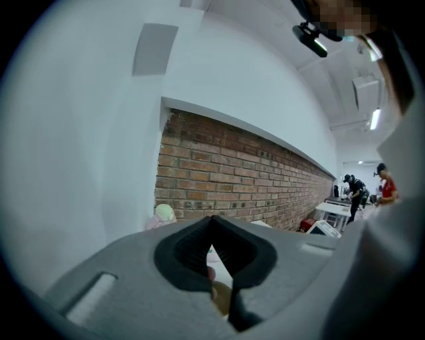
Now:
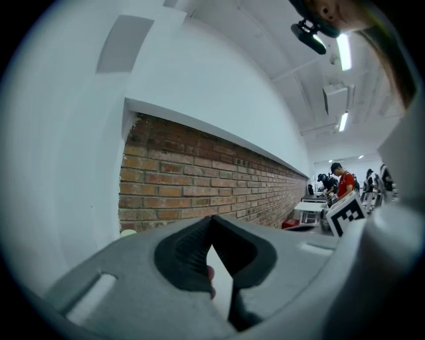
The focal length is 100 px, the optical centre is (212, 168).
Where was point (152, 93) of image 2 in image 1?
[185, 92]
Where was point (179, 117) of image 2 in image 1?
[208, 112]
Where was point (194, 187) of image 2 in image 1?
[219, 174]
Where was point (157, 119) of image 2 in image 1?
[188, 113]
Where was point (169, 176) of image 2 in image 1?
[199, 163]
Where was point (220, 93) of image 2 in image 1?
[244, 88]
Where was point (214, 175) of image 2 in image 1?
[238, 165]
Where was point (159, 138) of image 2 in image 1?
[191, 130]
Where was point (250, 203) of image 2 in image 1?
[270, 195]
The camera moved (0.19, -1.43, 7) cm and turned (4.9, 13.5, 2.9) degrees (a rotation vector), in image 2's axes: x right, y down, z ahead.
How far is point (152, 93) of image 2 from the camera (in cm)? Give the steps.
In image 1: (185, 92)
Lens distortion: too large to triangulate
Estimated depth ≈ 30.1 cm
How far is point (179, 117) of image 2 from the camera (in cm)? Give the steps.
In image 1: (208, 112)
Lens distortion: too large to triangulate
Estimated depth ≈ 40.6 cm
